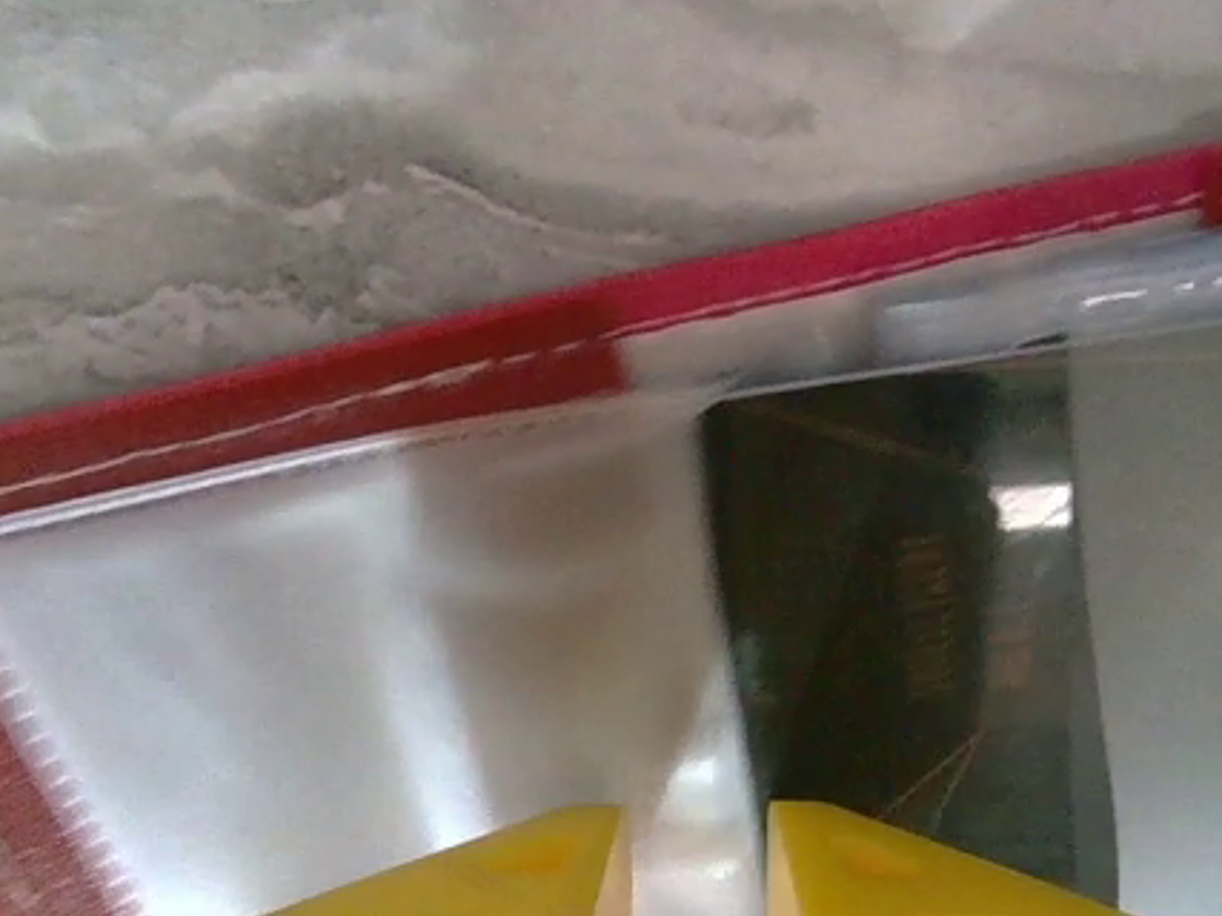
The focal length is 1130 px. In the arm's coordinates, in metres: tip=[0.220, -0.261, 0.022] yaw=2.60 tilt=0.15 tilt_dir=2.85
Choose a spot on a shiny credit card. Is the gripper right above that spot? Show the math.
Shiny credit card: at (900, 614)
Where the gripper would land: (693, 850)
Gap right in the picture: about 0.016 m
Gap up in the picture: about 0.022 m
Picture right, in the arm's axes = (cos(yaw), sin(yaw)) = (cos(2.60), sin(2.60)) = (-0.857, 0.516)
Picture up, in the arm's axes = (-sin(yaw), cos(yaw)) = (-0.516, -0.857)
Move = gap right * picture right + gap up * picture up = 0.016 * (-0.857, 0.516) + 0.022 * (-0.516, -0.857) = (-0.025, -0.011) m
Target = tip + move = (0.220, -0.261) + (-0.025, -0.011) = (0.195, -0.272) m
Length of the move = sqrt((-0.025)^2 + (-0.011)^2) = 0.027 m
Lined up (within 0.02 m)? 0.027 >= 0.02, so no
